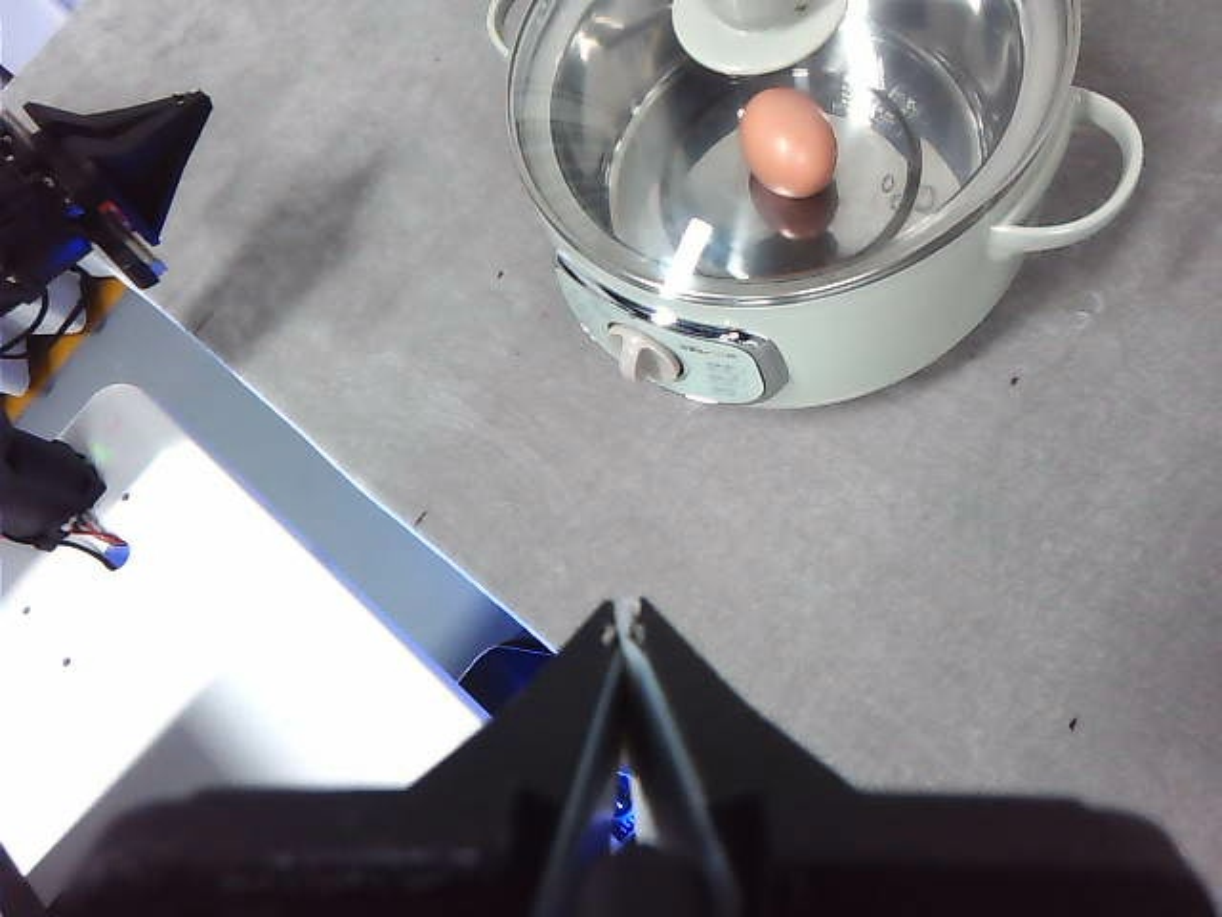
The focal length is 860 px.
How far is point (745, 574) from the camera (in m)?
0.444
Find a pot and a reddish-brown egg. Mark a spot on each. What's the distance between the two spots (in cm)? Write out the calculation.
Pot: at (841, 316), depth ≈ 35.0 cm
Reddish-brown egg: at (787, 140), depth ≈ 42.3 cm
Offset in the image plane ≈ 9.8 cm
Depth offset = 42.3 - 35.0 = 7.3 cm
Straight-line distance = √(offset in the image plane² + depth offset²) = √(9.8² + 7.3²) = 12.2 cm
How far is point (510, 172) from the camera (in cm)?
55.8
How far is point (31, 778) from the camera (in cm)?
50.7
